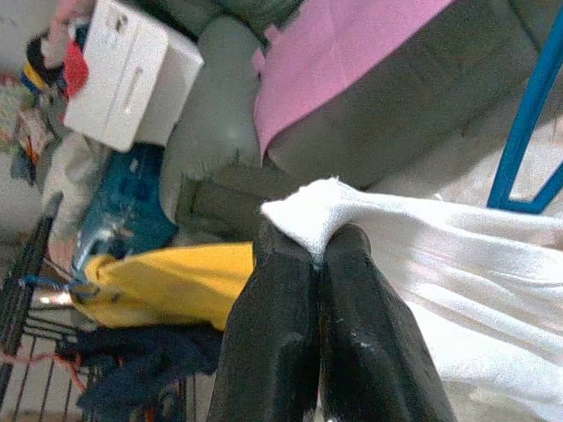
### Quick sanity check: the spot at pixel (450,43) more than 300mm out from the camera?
yep

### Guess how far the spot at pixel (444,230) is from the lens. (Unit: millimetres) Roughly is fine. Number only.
112

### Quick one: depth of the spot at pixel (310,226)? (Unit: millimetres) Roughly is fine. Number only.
78

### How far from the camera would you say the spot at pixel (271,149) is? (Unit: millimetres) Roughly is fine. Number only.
863

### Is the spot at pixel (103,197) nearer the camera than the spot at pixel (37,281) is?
nope

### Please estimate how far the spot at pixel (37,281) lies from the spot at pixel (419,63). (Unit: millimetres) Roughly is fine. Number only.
869

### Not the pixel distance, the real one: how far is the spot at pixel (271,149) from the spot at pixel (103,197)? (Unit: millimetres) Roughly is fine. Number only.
610

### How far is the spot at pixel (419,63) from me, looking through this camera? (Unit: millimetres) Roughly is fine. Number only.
685

